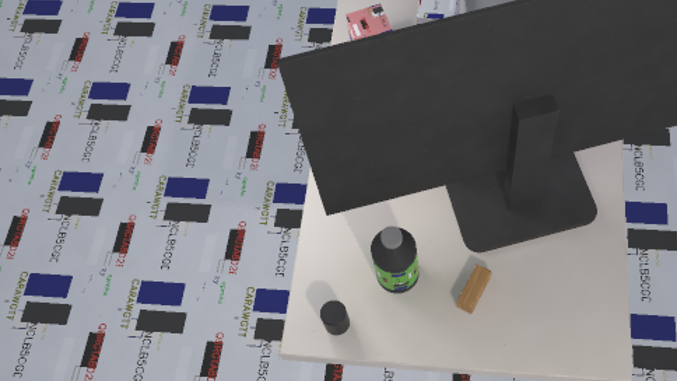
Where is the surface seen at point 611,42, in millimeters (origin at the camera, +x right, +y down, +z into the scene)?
(340, -184, 989)

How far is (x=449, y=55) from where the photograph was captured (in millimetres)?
942

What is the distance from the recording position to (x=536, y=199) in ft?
4.183

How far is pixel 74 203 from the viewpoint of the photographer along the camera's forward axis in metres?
2.342

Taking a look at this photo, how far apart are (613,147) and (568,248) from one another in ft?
0.662

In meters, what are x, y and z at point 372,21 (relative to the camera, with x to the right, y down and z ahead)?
(0.061, -0.295, 1.419)

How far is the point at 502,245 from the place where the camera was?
1.265m

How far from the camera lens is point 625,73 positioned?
41.65 inches

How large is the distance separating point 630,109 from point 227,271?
51.25 inches

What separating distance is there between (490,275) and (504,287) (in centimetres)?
3.1

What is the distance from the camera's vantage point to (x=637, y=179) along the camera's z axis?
2150 millimetres

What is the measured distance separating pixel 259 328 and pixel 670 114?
1.240 meters

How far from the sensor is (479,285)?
122.2cm

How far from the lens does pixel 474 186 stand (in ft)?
4.318
